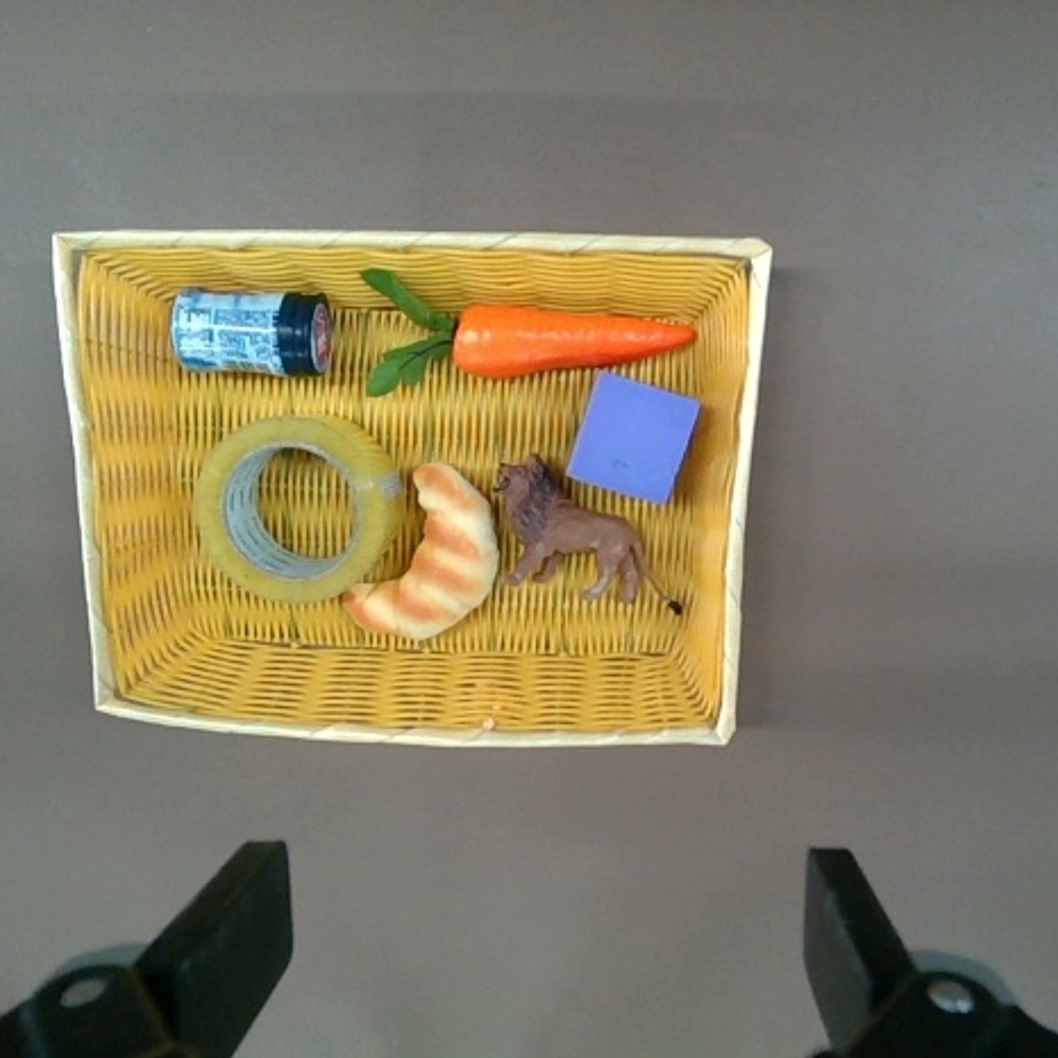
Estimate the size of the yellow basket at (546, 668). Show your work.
Real span ≈ 38.5 cm
Edges: (79, 483), (746, 493)
Span in pixels = sqrt((746 - 79)^2 + (493 - 483)^2) = 667 px
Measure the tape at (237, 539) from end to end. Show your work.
Real span ≈ 11.6 cm
Edges: (228, 572), (366, 434)
Span in pixels = sqrt((366 - 228)^2 + (572 - 434)^2) = 195 px
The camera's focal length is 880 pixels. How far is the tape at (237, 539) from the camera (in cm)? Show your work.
Depth = focal length * real span / span in pixels = 880 * 11.6 / 195 = 52.3 cm
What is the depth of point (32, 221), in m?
0.534
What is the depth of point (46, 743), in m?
0.602
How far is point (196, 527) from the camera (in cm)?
56.8
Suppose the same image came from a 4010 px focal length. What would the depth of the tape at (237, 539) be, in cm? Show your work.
Depth = focal length * real span / span in pixels = 4010 * 11.6 / 195 = 238.5 cm
